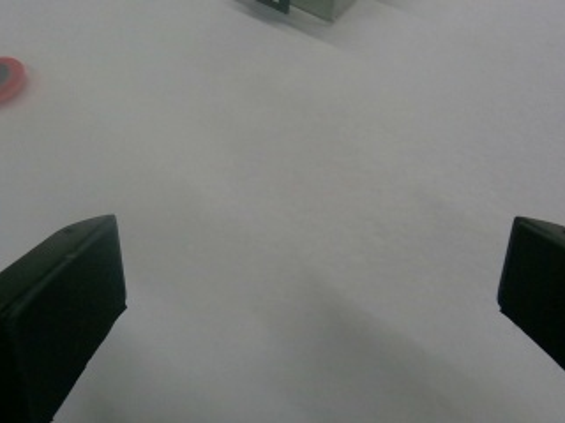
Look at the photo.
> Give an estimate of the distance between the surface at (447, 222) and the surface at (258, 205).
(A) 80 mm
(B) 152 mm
(A) 80 mm
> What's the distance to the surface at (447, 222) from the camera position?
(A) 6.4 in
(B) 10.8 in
(A) 6.4 in
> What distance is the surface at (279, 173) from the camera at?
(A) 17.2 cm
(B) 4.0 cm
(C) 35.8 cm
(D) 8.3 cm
(A) 17.2 cm
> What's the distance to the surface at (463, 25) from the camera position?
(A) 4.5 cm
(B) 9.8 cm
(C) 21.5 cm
(C) 21.5 cm
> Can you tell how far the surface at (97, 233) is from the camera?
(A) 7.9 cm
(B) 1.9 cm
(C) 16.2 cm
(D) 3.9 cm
(A) 7.9 cm
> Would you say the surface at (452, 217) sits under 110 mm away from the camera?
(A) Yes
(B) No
(B) No
